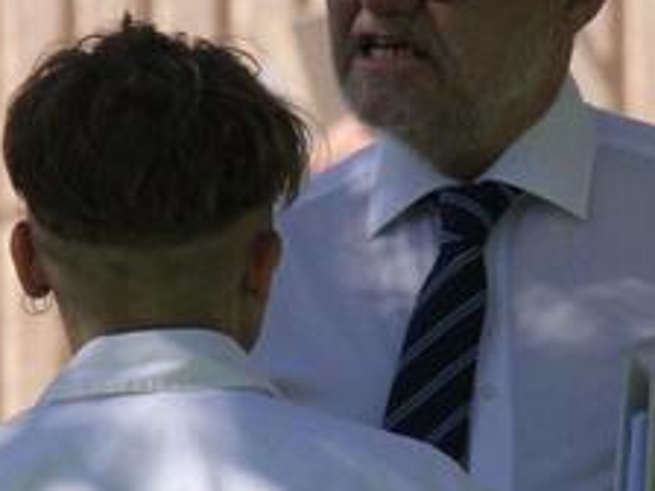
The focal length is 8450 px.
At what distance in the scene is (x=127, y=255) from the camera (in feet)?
20.0

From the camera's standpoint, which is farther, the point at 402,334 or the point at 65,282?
the point at 402,334

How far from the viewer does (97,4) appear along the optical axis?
15648 millimetres

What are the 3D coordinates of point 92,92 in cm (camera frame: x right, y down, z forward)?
(-17, -11, 610)

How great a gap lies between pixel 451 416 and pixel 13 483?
2014mm

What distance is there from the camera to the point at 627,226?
8091 mm

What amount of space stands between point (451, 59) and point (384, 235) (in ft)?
0.80

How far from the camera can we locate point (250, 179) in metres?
6.10

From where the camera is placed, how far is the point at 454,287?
803 centimetres

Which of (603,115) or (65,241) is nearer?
(65,241)

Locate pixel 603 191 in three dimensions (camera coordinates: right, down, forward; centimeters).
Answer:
(27, -5, 814)

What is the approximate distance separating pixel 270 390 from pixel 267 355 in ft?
6.59

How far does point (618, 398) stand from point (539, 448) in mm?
100

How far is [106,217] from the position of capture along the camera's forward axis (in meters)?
6.05

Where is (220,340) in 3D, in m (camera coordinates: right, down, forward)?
(-0.08, 0.07, 6.09)

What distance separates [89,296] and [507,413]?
73.6 inches

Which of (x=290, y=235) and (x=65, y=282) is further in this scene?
(x=290, y=235)

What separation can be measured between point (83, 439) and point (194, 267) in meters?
0.18

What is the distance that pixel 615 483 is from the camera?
757 cm

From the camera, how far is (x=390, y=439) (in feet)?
19.9

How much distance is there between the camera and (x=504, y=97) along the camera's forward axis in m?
8.12
